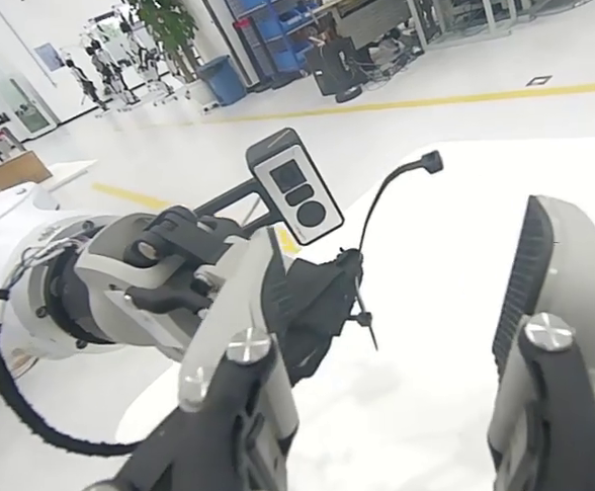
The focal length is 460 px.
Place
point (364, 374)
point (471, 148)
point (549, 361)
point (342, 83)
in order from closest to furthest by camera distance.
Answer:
point (549, 361)
point (364, 374)
point (471, 148)
point (342, 83)

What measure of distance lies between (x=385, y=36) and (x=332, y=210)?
4.15 meters

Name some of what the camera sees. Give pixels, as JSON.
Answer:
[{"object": "zip tie", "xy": [364, 227]}]

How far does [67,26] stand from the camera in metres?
6.19

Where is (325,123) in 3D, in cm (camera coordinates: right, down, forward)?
(25.5, -95.7, 350.1)

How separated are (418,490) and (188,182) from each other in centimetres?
351.9

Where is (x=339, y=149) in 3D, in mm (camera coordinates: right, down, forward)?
(303, -625, 2899)

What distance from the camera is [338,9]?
3.80 meters

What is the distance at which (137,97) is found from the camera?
6.32 m

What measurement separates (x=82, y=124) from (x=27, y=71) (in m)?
0.80

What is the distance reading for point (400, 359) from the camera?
394 millimetres

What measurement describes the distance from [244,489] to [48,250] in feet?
0.67

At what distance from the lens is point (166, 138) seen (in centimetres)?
525.5

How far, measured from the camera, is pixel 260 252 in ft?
0.37

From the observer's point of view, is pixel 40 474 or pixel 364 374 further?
pixel 40 474

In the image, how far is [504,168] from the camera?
1.853 feet

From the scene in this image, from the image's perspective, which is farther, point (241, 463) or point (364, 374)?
point (364, 374)

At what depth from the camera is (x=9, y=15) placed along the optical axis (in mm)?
6103
